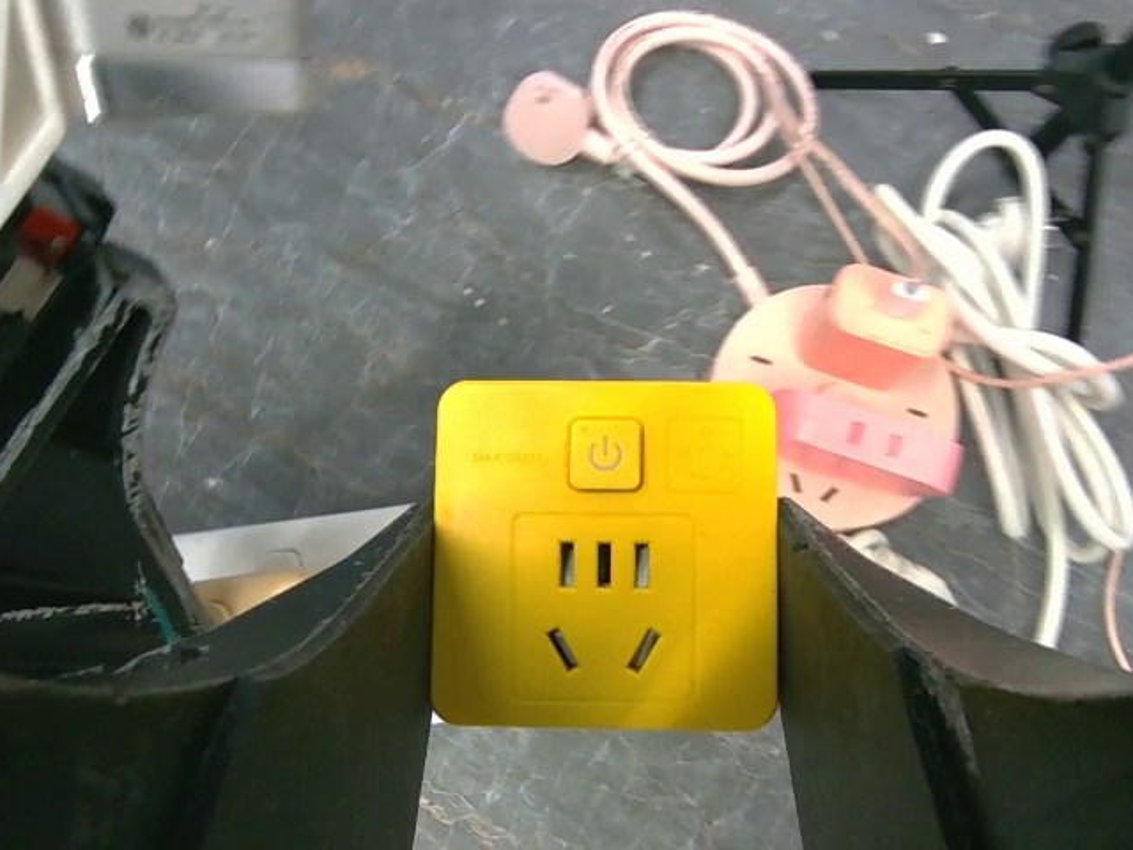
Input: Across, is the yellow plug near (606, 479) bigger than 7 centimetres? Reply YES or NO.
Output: NO
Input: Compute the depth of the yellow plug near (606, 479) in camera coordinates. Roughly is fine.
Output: 0.13 metres
